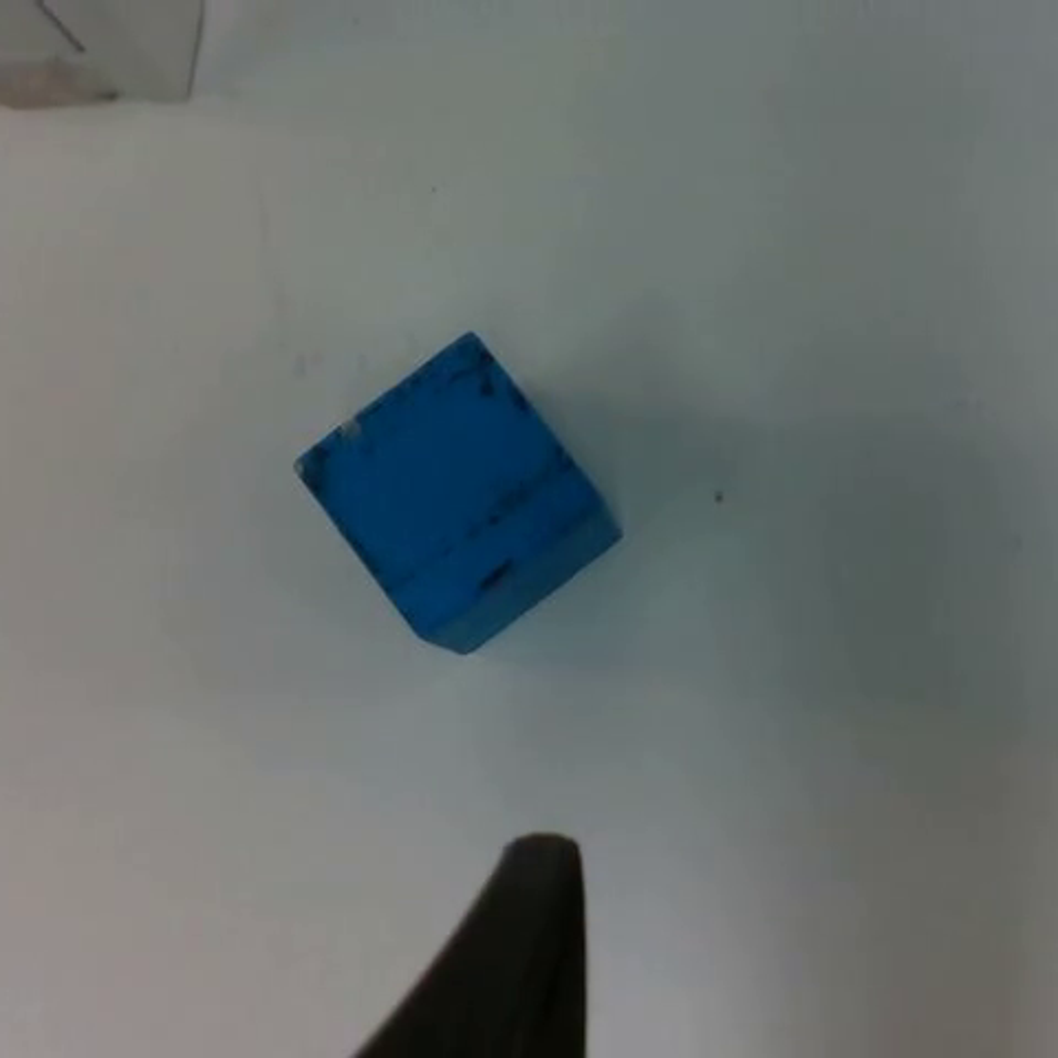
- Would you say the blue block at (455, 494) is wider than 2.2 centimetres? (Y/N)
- Y
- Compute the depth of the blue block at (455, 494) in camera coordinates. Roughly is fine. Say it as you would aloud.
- twenty-nine centimetres
